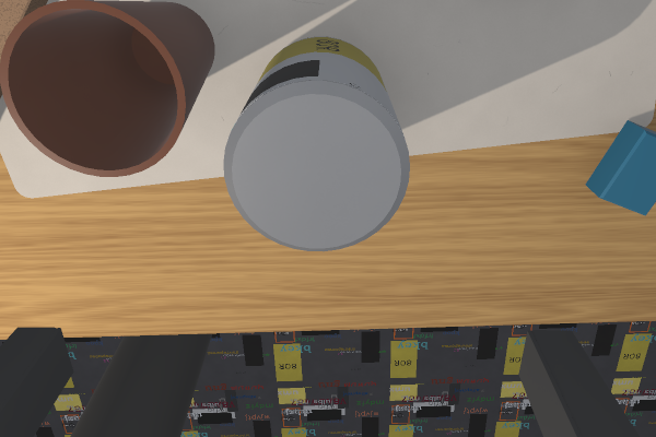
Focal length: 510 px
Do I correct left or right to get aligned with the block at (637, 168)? Right, as far as I can tell.
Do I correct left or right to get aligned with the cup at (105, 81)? Left, as far as I can tell.
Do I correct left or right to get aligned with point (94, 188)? Left, as far as I can tell.
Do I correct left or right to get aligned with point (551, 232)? Right, as far as I can tell.
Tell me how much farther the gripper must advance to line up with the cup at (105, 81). 16.5 cm more.
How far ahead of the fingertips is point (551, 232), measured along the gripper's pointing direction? Roughly 21.0 cm.
